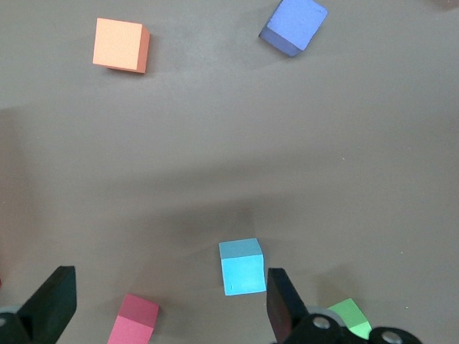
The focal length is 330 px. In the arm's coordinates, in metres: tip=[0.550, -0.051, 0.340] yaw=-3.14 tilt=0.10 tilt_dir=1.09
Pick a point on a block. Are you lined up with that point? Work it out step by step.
Block: at (297, 17)
Going straight down, the gripper lands at: (197, 153)
Gap right in the image: about 0.135 m
Gap up in the image: about 0.188 m
Image right, in the arm's axes = (cos(yaw), sin(yaw)) = (cos(-3.14), sin(-3.14)) = (-1.000, -0.002)
Image up, in the arm's axes = (-sin(yaw), cos(yaw)) = (0.002, -1.000)
Move = gap right * image right + gap up * image up = 0.135 * (-1.000, -0.002) + 0.188 * (0.002, -1.000) = (-0.135, -0.188) m
New position = tip + move = (0.550, -0.051) + (-0.135, -0.188) = (0.415, -0.239) m
Length of the move = sqrt((-0.135)^2 + (-0.188)^2) = 0.231 m
Lined up (within 0.02 m)? 0.231 >= 0.02, so no
